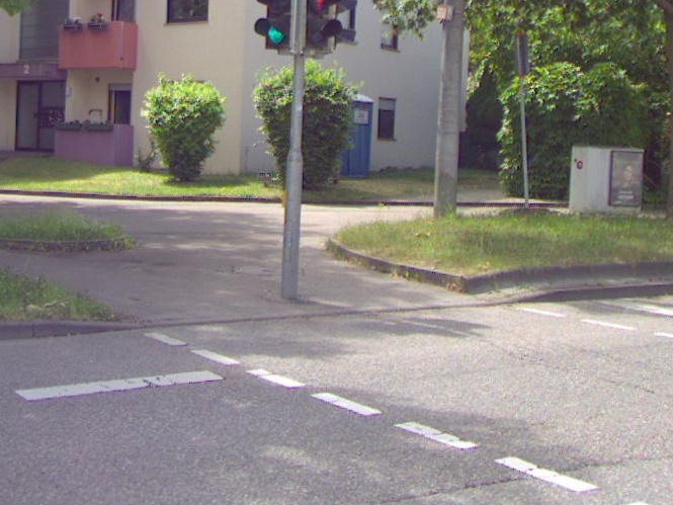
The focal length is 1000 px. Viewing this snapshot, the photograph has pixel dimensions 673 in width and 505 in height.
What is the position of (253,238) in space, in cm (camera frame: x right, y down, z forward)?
(-115, -18, 1390)

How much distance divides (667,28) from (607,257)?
16.9 feet

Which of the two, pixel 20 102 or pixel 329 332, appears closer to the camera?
pixel 329 332

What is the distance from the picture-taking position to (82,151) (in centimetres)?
2663

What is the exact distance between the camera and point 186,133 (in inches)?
885

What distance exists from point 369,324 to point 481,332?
889 mm

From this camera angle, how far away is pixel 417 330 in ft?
28.0

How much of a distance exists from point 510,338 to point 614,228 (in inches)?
237

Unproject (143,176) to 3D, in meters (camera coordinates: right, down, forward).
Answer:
(-4.35, -1.60, 22.24)

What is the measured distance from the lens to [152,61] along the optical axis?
2622cm

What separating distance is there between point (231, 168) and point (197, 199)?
192 inches

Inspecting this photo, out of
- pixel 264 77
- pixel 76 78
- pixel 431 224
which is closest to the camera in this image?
pixel 431 224

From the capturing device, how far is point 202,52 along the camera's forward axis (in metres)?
25.4

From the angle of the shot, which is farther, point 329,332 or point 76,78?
point 76,78

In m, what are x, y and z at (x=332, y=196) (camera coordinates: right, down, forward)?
(-0.14, -1.13, 21.41)

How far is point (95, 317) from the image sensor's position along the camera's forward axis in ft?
26.3

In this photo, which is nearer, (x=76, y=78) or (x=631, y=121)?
(x=631, y=121)

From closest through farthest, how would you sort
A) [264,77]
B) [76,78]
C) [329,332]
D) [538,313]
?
[329,332], [538,313], [264,77], [76,78]

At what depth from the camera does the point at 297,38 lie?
9486 mm

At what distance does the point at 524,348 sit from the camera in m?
7.97

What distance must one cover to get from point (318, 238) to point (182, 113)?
9617mm

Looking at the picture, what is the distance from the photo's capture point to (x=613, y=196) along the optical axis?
718 inches

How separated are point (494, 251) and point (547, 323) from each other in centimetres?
253
